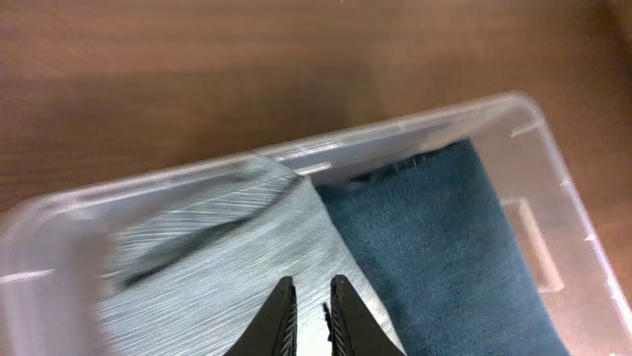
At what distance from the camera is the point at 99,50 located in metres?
0.308

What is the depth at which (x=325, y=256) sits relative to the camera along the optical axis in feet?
0.653

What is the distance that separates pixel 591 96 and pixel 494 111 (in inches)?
18.27

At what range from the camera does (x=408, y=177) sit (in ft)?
0.776

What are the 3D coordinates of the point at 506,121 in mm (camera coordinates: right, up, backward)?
(181, 55, -304)

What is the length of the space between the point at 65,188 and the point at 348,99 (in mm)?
300

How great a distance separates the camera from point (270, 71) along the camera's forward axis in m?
0.366

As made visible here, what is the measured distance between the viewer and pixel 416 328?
0.737 feet

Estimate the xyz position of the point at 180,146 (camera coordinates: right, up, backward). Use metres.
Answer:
(-0.133, 0.031, -0.311)

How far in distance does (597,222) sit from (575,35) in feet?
1.230

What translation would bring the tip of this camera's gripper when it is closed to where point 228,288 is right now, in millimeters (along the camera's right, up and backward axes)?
(-46, -25, -76)

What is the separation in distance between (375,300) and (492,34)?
1.681 feet

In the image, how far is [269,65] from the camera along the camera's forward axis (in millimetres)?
368

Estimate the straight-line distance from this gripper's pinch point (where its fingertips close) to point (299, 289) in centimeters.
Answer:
10.2

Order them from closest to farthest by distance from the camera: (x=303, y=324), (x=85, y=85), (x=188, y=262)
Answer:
(x=188, y=262)
(x=303, y=324)
(x=85, y=85)

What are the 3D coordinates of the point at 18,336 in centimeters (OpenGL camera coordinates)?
(-12.9, -6.8, -13.7)

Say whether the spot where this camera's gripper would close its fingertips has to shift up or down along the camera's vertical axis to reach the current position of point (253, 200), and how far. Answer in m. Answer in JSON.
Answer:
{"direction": "up", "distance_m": 0.022}

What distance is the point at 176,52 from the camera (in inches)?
13.14

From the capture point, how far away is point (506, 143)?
1.031ft

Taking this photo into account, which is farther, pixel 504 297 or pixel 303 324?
pixel 504 297

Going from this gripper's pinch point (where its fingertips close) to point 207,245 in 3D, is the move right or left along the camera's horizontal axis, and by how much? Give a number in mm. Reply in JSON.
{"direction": "left", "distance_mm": 56}

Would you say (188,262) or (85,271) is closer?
(188,262)

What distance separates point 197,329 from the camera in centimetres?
16.6

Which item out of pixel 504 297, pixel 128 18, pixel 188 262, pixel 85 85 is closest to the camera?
pixel 188 262

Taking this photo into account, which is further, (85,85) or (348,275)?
(85,85)

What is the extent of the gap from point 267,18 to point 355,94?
14.0 centimetres

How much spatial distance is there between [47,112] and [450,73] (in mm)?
482
